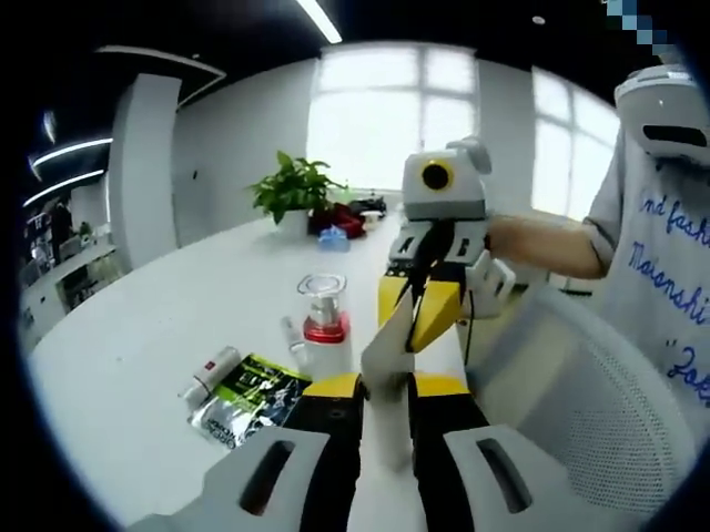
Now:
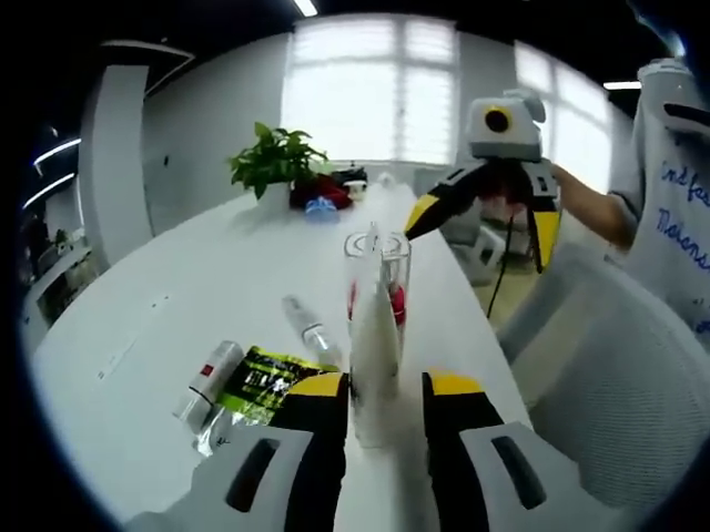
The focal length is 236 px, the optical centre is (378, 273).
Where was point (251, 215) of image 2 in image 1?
[269, 238]
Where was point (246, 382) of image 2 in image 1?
[240, 380]
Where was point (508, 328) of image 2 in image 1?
[482, 359]
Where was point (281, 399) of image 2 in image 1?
[265, 396]
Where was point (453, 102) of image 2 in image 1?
[472, 131]
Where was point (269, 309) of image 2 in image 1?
[269, 325]
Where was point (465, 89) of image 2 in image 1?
[484, 118]
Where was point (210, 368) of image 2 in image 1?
[212, 364]
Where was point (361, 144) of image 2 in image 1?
[382, 173]
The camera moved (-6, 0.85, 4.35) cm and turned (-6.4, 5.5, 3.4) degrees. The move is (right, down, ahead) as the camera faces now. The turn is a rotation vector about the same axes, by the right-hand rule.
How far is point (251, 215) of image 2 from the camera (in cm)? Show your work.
Match in image 1: (269, 238)
Lens distortion: too large to triangulate
Depth ~ 84.2 cm
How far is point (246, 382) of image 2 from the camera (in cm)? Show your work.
Match in image 1: (240, 380)
Lens distortion: too large to triangulate
Depth ~ 21.0 cm
